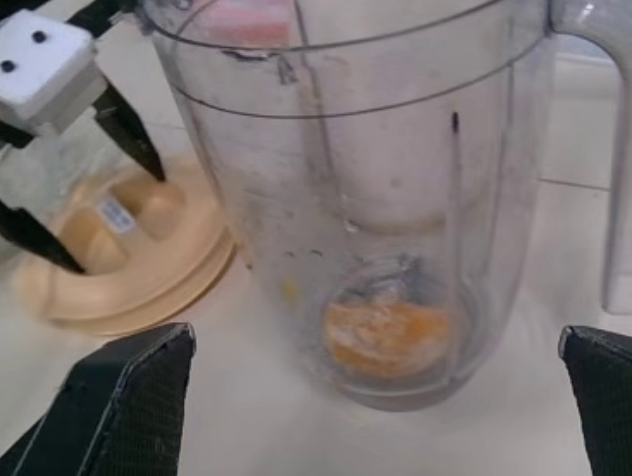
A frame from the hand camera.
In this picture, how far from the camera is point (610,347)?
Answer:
8.6 centimetres.
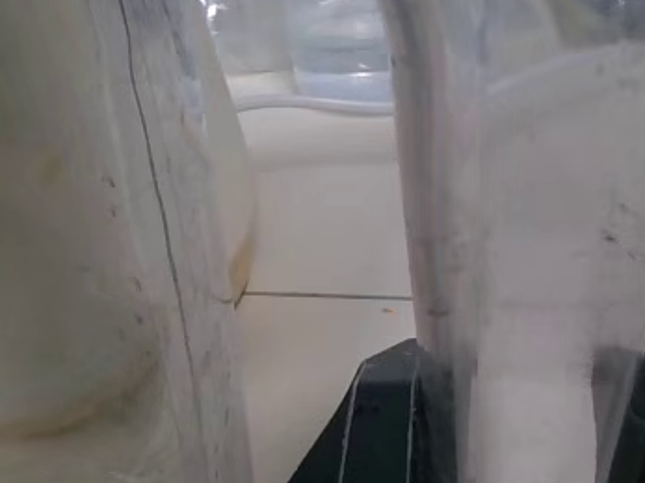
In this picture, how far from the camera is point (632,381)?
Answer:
6.6 centimetres.
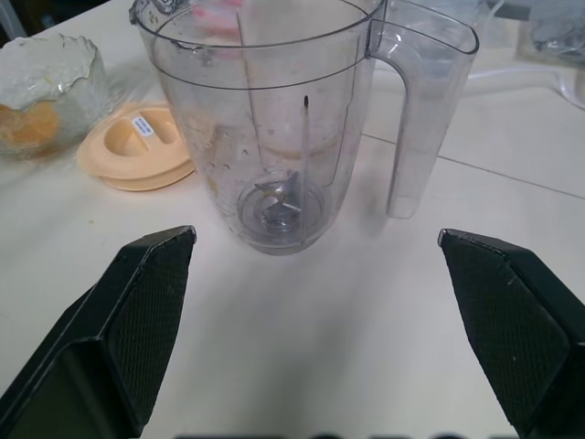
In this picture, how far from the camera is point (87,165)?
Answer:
33.4 centimetres.
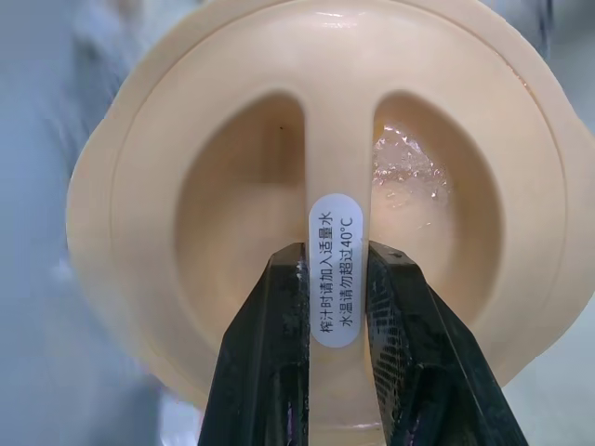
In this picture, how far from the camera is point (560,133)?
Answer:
9.3 centimetres.
